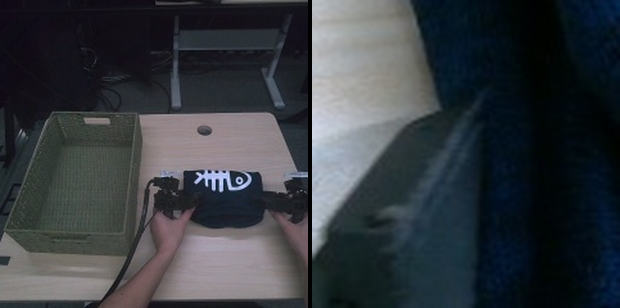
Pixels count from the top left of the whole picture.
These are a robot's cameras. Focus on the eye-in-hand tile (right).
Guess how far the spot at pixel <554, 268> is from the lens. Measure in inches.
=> 3 in.
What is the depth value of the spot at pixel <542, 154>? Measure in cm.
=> 9 cm.
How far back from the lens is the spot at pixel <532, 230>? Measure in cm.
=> 9 cm.
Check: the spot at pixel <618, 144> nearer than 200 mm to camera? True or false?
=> True.
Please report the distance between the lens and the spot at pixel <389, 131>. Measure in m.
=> 0.12 m.
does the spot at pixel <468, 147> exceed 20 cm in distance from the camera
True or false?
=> False.
